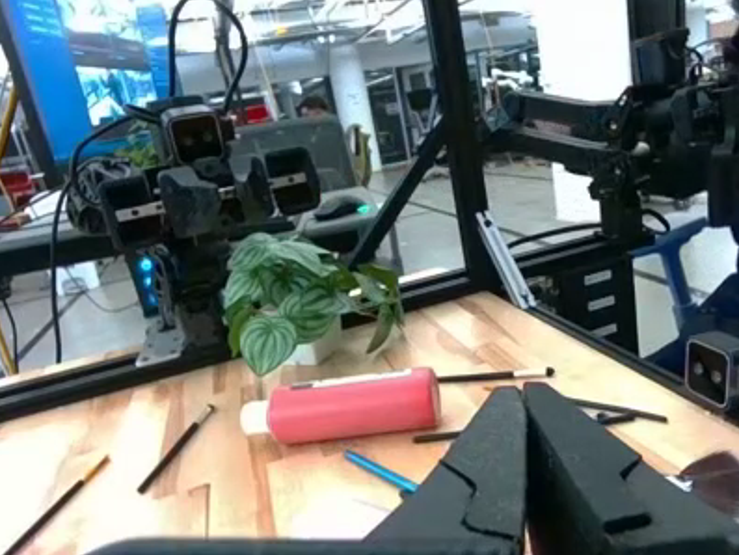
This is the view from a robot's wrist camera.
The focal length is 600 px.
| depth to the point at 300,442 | 51.0 cm |
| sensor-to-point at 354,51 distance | 378.6 cm |
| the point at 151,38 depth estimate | 126.8 cm |
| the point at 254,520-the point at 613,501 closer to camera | the point at 613,501 |
